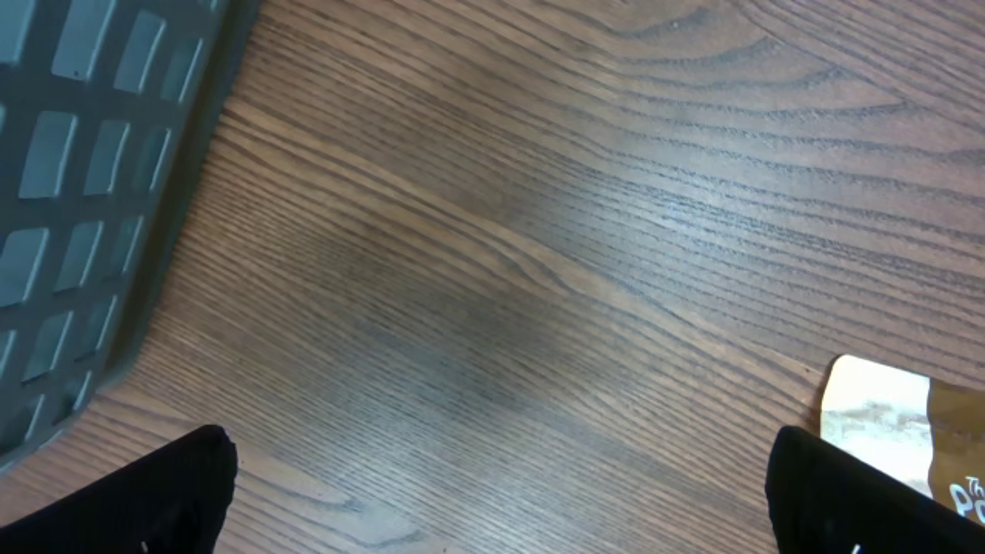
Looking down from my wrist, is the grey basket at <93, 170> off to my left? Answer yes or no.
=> Yes.
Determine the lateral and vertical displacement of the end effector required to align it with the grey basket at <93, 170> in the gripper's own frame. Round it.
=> To line the gripper up with the grey basket at <93, 170> in its own frame, it should move 0.13 metres left and 0.03 metres up.
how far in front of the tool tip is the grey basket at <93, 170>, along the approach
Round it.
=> The forward offset of the grey basket at <93, 170> from the gripper's fingertips along the gripper's pointing direction is 0.09 metres.
